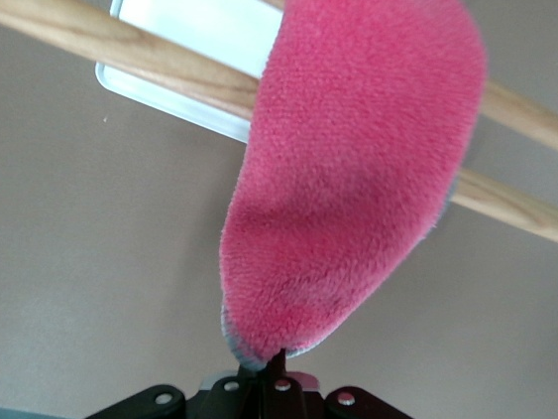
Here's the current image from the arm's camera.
Q: Would you say point [371, 217] sits under 11 inches away from the camera?
A: yes
Q: How far back from the lens is point [176, 172]?
A: ~10.3 inches
Q: Taking depth into account, what's the distance between point [57, 176] and point [409, 13]?
A: ~9.1 inches
Q: Between point [493, 11] and point [523, 169], what's closest to the camera?
A: point [493, 11]
Q: From where this photo was taken, how far away is point [409, 13]?
A: ~5.1 inches
Q: Determine whether point [57, 176] or point [413, 143] is closer to the camera.
A: point [413, 143]
Q: Estimate, in the real 3D scene, the distance from point [371, 217] to point [523, 169].
A: ~9.3 inches
